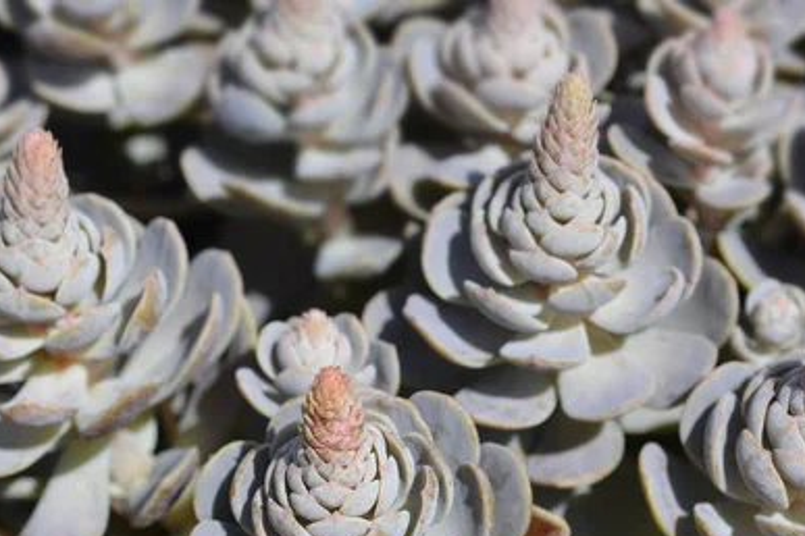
The span of the pink-tipped bud near (568, 138) from edge to edge is 13 mm.
The Euclidean distance from the pink-tipped bud near (568, 138) to the succulent plant near (59, 347) measures 128 mm.
The camera depth at the pink-tipped bud near (568, 138) is 471 mm.
Seen from the camera, the succulent plant near (59, 347) lies at a depth of 500 mm.
